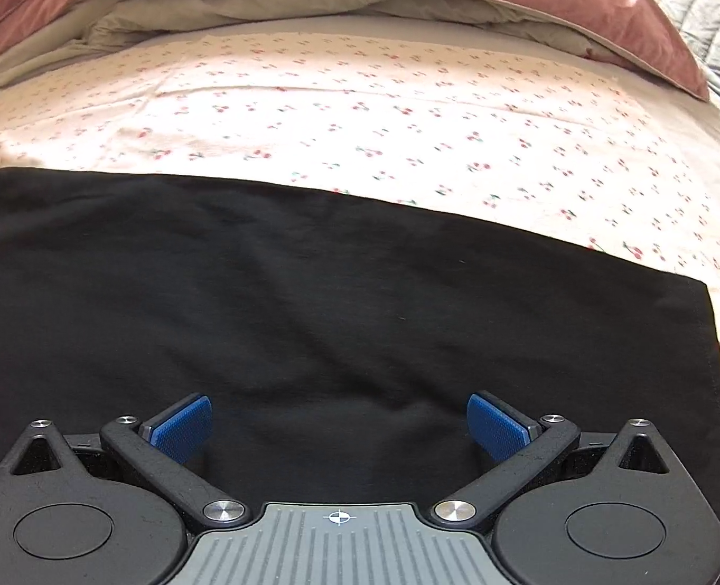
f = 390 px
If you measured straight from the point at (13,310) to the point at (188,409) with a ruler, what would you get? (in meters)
0.160 m.
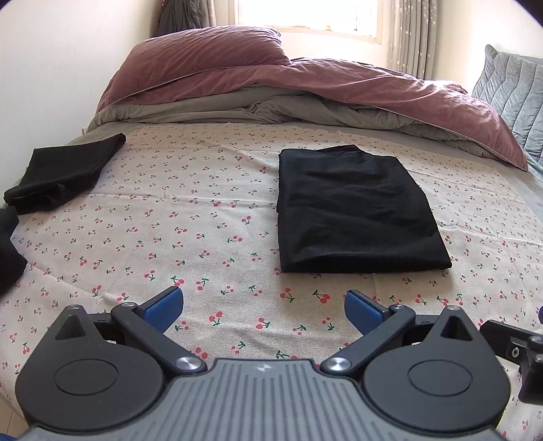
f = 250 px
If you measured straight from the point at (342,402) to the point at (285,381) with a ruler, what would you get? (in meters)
0.015 m.
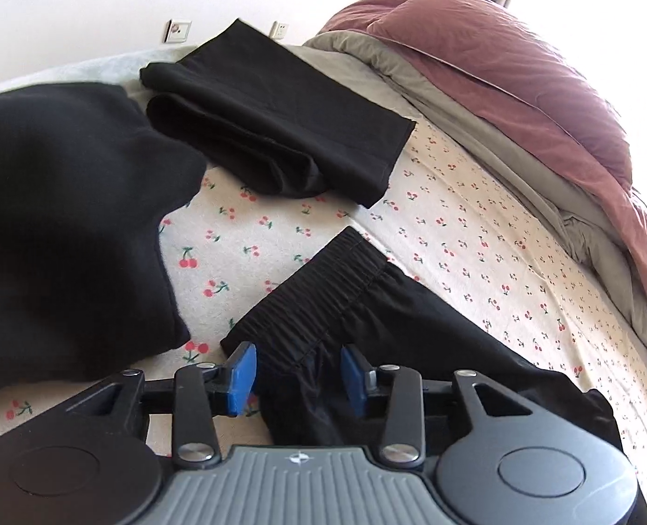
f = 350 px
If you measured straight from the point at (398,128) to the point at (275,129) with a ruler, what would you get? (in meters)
0.190 m.
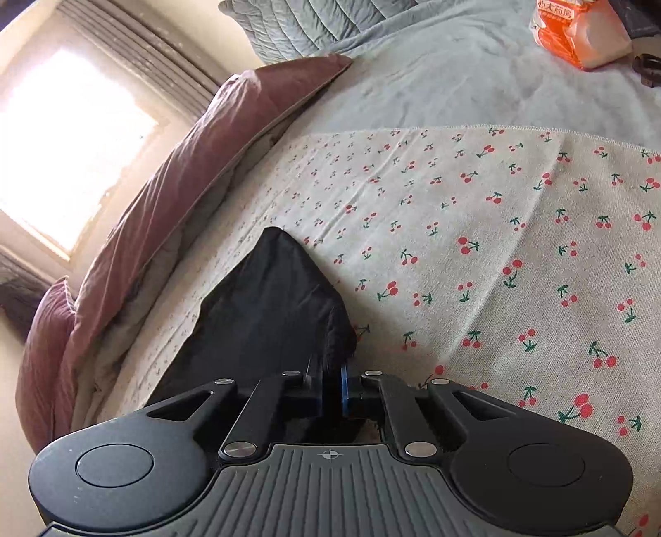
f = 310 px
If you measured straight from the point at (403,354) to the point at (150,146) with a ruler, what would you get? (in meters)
2.520 m.
